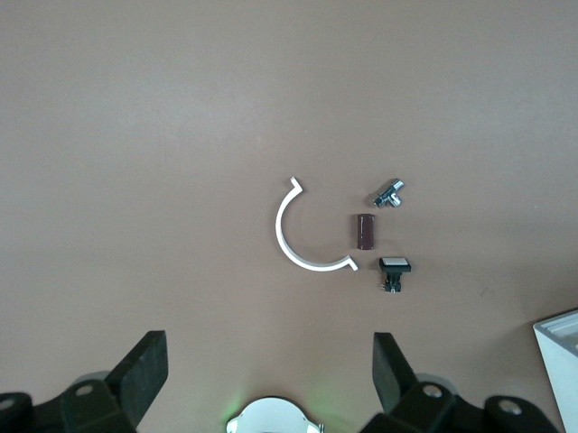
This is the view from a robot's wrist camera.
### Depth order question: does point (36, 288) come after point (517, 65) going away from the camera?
yes

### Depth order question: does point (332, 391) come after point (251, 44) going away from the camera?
yes

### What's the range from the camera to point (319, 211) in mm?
It's 634 millimetres away.

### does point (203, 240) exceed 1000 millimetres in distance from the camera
no

